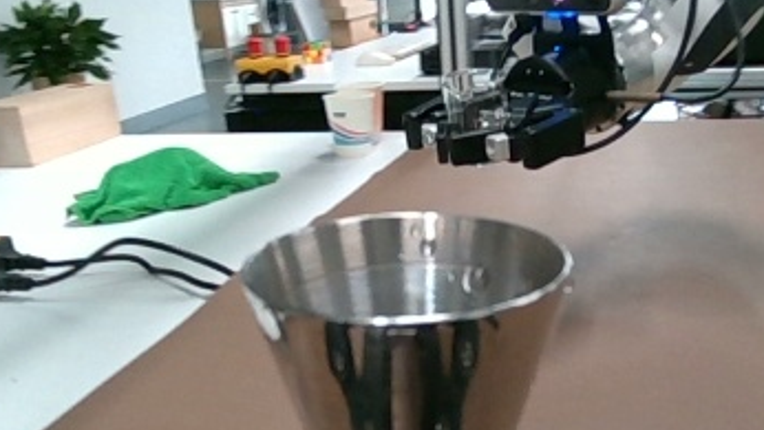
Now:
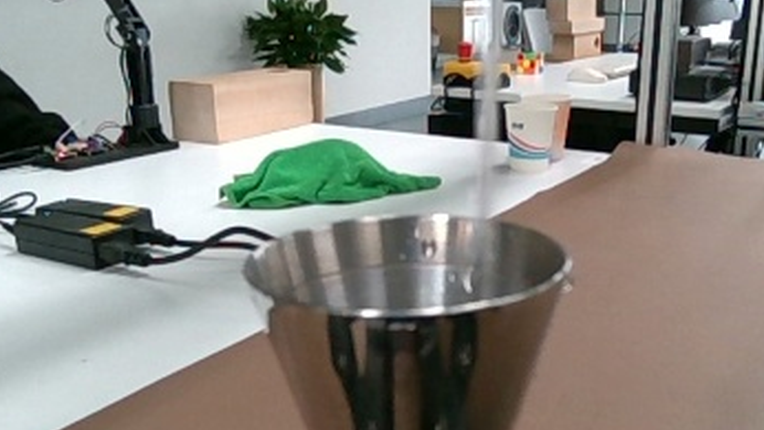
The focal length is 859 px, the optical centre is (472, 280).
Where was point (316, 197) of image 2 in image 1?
[166, 204]
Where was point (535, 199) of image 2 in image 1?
[372, 181]
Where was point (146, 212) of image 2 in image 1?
[7, 240]
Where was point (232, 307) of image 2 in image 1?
[140, 315]
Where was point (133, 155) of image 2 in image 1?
out of view
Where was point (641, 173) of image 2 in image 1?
hidden
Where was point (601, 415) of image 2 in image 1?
hidden
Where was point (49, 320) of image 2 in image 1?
out of view
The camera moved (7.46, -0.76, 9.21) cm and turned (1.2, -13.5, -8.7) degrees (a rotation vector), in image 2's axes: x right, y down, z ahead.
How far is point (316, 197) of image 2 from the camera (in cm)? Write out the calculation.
In image 1: (166, 204)
Lens distortion: small
Corrected for the turn = (166, 204) rotated by (-1.2, 13.5, 8.7) degrees = (392, 197)
Disparity in x = 392 − 316 = 76 px
Pixels from centre = 392 − 472 = -80 px
Depth = (focal length × move right − pixels from centre × move ahead) ÷ disparity = (859 × 7.46 − (-80) × 9.21) ÷ 76 = (6408.14 − (-736.8)) ÷ 76 = 7144.94 ÷ 76 = 94.0 cm
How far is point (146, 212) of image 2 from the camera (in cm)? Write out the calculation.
In image 1: (7, 240)
Lens distortion: small
Corrected for the turn = (7, 240) rotated by (-1.2, 13.5, 8.7) degrees = (251, 212)
Disparity in x = 251 − 146 = 105 px
Pixels from centre = 251 − 472 = -221 px
Depth = (focal length × move right − pixels from centre × move ahead) ÷ disparity = (859 × 7.46 − (-221) × 9.21) ÷ 105 = (6408.14 − (-2035.41)) ÷ 105 = 8443.55 ÷ 105 = 80.4 cm
